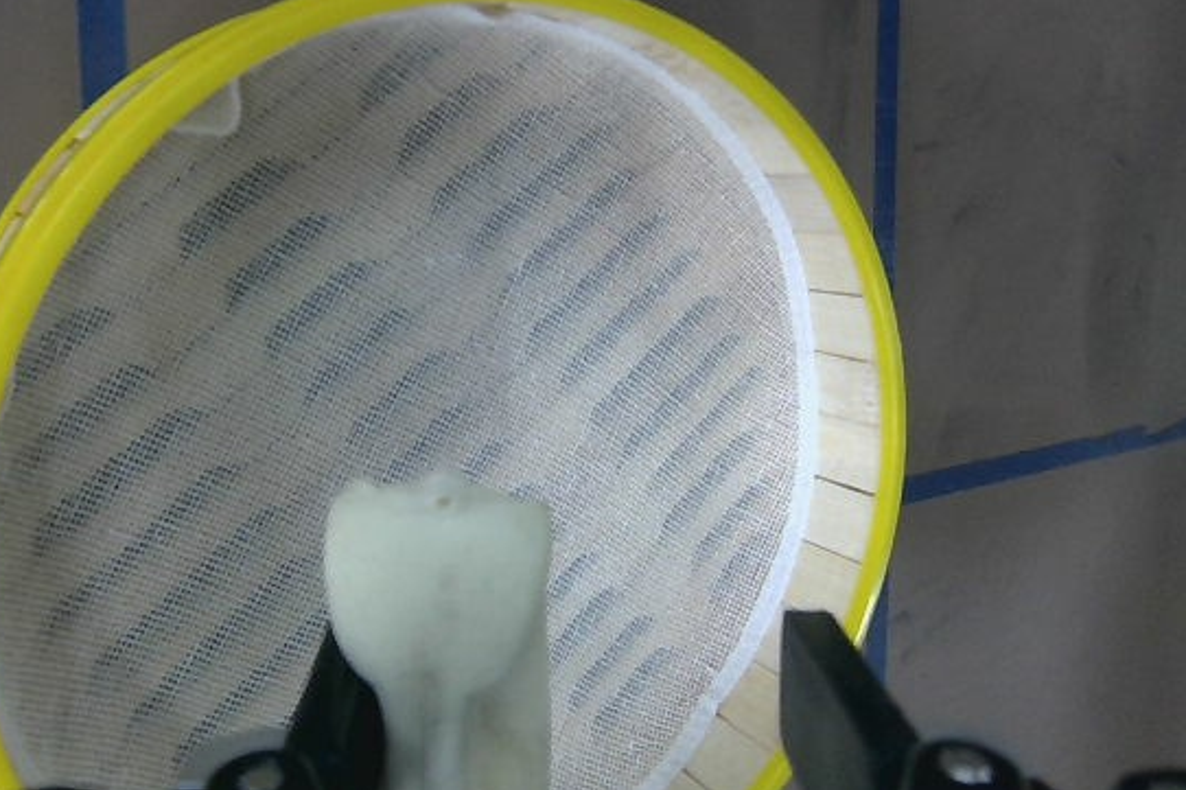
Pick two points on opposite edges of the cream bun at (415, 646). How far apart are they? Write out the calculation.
Physical size ~ 2.9 cm
Edge pixels: (340, 646), (548, 646)
Apparent size = 548 - 340 = 208 px
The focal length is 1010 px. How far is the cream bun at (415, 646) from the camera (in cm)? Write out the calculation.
Distance from the camera = focal length * physical size / apparent size = 1010 * 2.9 / 208 = 14.1 cm
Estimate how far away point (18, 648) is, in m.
0.21
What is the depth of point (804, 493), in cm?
28.1
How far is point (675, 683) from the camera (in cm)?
28.1
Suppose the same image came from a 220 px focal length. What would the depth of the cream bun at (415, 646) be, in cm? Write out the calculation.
Distance from the camera = focal length * physical size / apparent size = 220 * 2.9 / 208 = 3.1 cm
